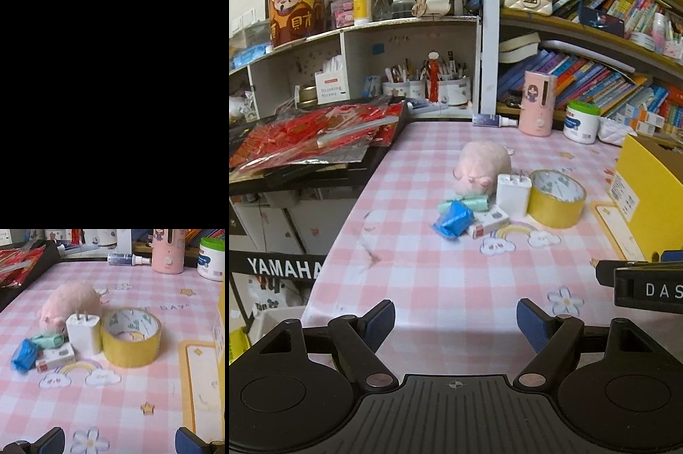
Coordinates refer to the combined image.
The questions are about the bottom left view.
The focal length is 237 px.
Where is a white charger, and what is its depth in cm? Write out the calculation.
Pixel: (83, 333)
Endpoints: (82, 313), (84, 353)
Size in the image = √((84 - 82)² + (353 - 313)²) = 40 px
True size ≈ 5.7 cm
Distance from the camera = focal length · true size / size in the image = 237 · 5.7 / 40 = 33.8 cm
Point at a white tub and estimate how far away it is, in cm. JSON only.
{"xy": [214, 260], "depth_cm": 50.1}
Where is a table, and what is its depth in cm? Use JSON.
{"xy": [133, 393], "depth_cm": 28.7}
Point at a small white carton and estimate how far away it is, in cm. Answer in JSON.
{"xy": [56, 356], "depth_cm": 31.6}
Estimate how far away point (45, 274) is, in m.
0.59
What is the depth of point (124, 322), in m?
0.36
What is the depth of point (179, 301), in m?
0.45
